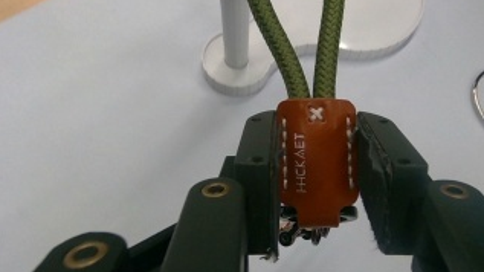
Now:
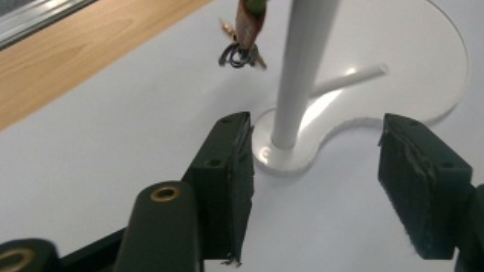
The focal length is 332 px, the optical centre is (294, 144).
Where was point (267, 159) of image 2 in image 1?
[218, 76]
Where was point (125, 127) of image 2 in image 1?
[79, 43]
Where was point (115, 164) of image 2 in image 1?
[67, 76]
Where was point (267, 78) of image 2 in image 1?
hidden
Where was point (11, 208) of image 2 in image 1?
out of view
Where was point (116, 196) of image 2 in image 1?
[68, 105]
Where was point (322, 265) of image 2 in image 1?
hidden
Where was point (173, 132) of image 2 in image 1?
[127, 50]
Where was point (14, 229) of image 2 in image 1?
out of view
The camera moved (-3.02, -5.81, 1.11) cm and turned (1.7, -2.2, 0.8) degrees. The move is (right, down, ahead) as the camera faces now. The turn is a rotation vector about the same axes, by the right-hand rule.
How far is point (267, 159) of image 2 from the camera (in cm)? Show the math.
Match in image 1: (218, 76)
Lens distortion: small
Corrected for the turn = (218, 76) rotated by (-1.7, 2.2, -0.8) degrees = (231, 88)
Parallax in y = 88 - 159 = -71 px
Pixels from centre = 88 - 144 = -56 px
Depth = (focal length * move down - pixels from centre * move ahead) / parallax = (332 * (-5.81) - (-56) * 1.11) / (-71) = (-1928.92 - (-62.16)) / (-71) = -1866.76 / (-71) = 26.3 cm
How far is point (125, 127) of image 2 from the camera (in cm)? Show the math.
Match in image 1: (79, 43)
Lens distortion: small
Corrected for the turn = (79, 43) rotated by (-1.7, 2.2, -0.8) degrees = (97, 59)
Parallax in y = 59 - 127 = -68 px
Pixels from centre = 59 - 144 = -85 px
Depth = (focal length * move down - pixels from centre * move ahead) / parallax = (332 * (-5.81) - (-85) * 1.11) / (-68) = (-1928.92 - (-94.35)) / (-68) = -1834.57 / (-68) = 27.0 cm
